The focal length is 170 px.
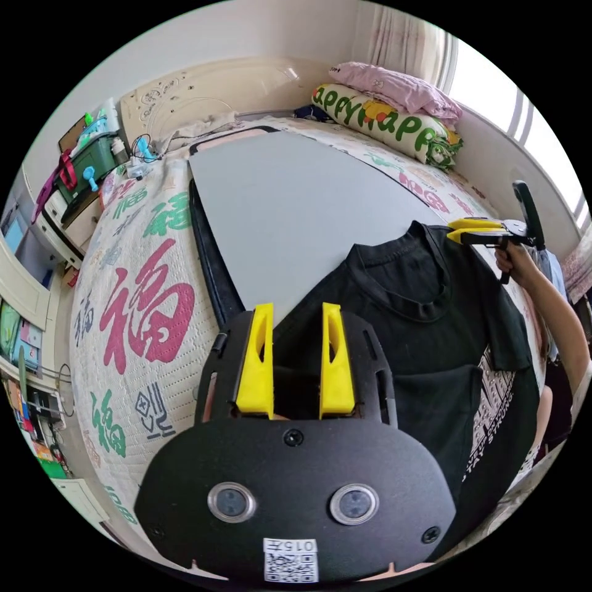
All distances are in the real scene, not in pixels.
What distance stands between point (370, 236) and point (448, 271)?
19.1 centimetres

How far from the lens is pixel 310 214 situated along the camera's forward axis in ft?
1.140

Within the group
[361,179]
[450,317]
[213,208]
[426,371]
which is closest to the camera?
[426,371]

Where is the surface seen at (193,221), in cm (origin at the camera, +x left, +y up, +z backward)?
(26.2, 20.5, -36.3)

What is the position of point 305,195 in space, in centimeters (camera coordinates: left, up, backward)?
(-2.1, 26.7, -38.4)

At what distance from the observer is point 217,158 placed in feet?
1.772

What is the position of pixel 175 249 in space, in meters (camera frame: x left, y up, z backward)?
(0.282, 0.123, -0.332)

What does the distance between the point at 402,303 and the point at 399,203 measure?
350 mm

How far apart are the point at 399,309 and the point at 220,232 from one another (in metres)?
0.364

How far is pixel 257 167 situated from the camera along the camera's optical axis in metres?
0.467

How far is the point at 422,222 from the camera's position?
1.217 feet

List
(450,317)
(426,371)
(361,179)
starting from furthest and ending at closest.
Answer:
(361,179) → (450,317) → (426,371)

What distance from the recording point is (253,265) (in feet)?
0.931

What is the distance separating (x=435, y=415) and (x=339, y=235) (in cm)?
35.7

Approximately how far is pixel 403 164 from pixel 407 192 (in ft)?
1.676

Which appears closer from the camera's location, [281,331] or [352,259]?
[281,331]

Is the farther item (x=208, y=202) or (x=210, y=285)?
(x=208, y=202)

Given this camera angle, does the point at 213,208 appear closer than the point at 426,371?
No

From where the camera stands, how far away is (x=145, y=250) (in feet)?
1.084

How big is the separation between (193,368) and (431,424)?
37.0 centimetres

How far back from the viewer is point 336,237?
0.319 meters

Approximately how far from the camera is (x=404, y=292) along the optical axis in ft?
0.860

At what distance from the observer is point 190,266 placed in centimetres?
31.0
